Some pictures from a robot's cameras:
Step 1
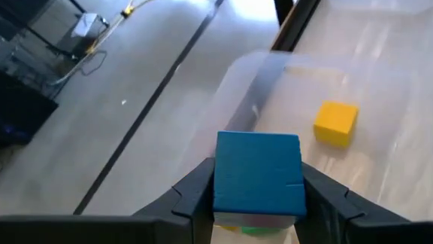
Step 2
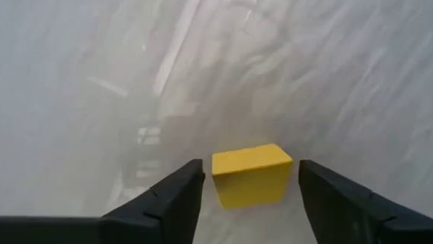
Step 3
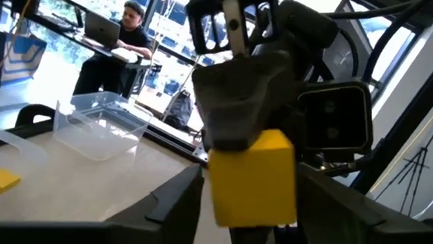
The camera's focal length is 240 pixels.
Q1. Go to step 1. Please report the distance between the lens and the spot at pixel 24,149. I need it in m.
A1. about 2.14 m

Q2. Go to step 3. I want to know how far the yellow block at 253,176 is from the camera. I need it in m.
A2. about 0.09 m

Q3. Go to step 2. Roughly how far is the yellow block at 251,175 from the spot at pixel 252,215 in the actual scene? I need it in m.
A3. about 0.03 m

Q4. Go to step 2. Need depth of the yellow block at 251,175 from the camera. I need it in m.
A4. about 0.10 m

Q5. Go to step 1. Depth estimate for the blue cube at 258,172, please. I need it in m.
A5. about 0.08 m

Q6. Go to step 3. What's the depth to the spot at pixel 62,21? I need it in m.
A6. about 2.09 m

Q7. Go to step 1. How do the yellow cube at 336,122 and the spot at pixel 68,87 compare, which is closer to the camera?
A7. the yellow cube at 336,122

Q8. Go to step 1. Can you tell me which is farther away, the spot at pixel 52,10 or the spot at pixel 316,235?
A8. the spot at pixel 52,10

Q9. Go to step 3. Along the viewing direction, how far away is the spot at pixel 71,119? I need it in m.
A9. about 0.48 m

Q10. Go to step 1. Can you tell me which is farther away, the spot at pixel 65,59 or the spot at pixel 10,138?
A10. the spot at pixel 65,59

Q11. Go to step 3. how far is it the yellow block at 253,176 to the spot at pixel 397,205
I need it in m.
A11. about 3.95 m

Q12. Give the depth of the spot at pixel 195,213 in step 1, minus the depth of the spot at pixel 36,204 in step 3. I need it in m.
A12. -0.27 m

